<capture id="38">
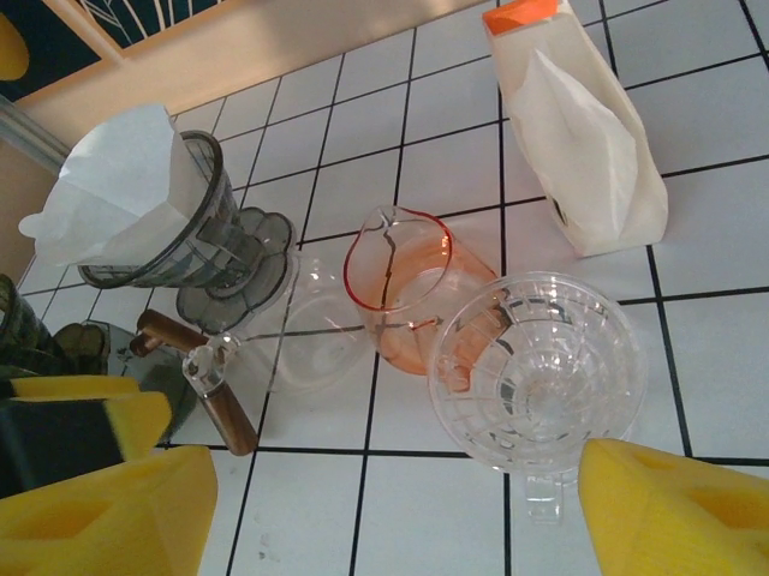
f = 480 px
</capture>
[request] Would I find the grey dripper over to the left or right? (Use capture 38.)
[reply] left
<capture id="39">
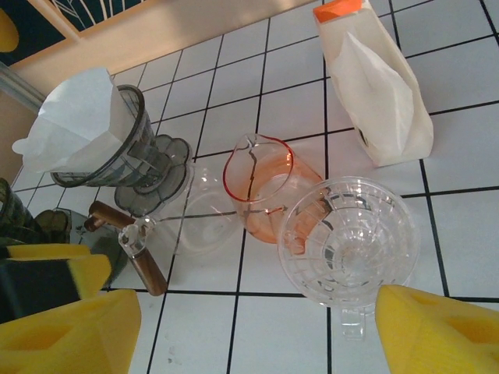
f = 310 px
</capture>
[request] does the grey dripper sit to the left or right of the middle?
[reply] left
